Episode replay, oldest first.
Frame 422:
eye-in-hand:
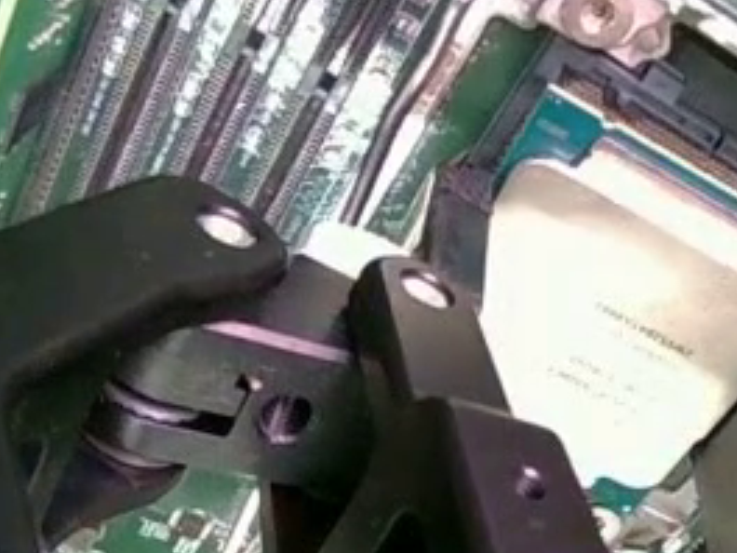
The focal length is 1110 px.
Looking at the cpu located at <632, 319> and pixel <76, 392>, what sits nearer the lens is pixel <76, 392>.
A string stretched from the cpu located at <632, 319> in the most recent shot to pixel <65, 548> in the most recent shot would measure 118 millimeters.
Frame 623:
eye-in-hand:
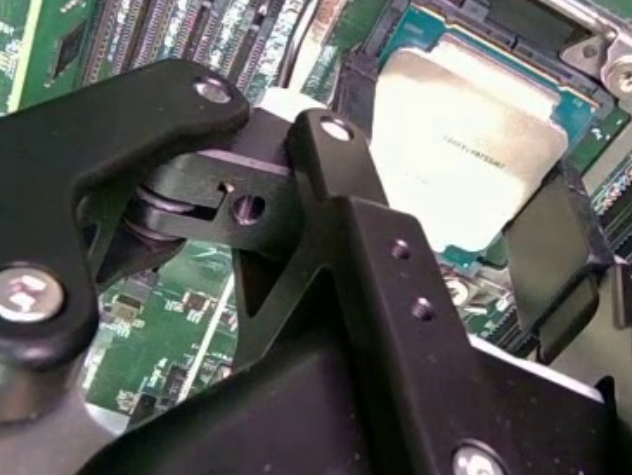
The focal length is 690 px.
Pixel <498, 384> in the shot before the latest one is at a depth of 101 millimeters.
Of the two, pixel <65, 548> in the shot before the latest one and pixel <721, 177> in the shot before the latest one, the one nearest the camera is pixel <721, 177> in the shot before the latest one.
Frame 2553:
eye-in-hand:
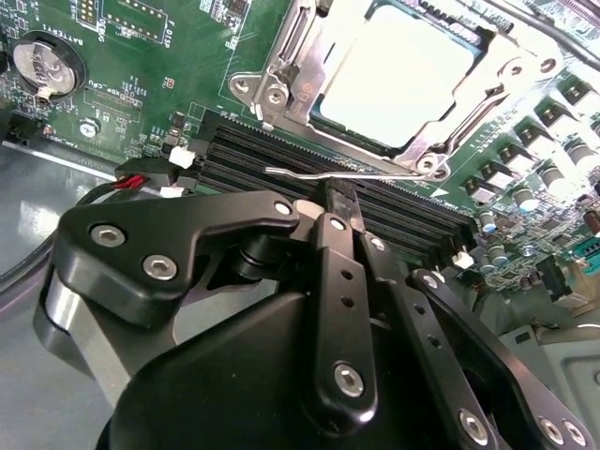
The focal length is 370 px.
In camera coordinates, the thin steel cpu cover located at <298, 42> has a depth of 121 millimeters.
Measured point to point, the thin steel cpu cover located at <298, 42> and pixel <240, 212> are 61 millimeters apart.
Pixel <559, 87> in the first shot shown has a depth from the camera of 141 millimeters.
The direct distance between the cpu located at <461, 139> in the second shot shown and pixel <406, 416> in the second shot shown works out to 88 millimeters.
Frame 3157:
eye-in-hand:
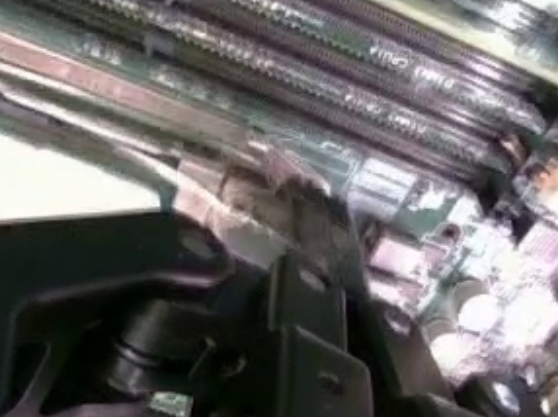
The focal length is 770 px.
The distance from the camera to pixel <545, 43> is 141 millimeters.
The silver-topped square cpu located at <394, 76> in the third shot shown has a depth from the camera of 126 millimeters.
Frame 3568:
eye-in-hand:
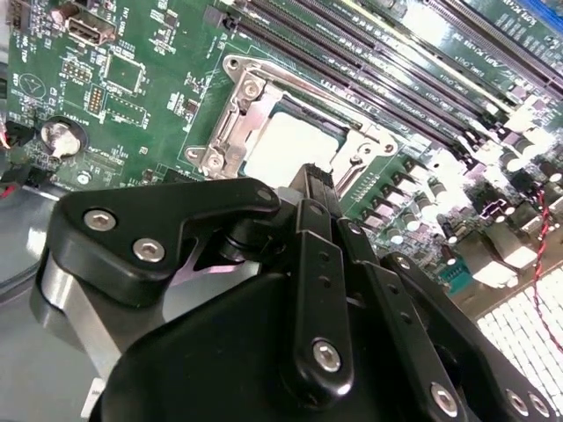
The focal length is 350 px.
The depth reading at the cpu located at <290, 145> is 184 millimeters.
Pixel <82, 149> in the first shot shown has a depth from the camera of 158 millimeters.
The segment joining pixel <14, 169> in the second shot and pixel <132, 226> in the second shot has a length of 29 millimeters.
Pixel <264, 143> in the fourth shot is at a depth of 157 millimeters.
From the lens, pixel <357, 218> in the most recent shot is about 225 millimeters away.
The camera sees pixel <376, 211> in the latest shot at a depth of 213 millimeters.
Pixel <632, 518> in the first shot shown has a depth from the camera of 177 millimeters.
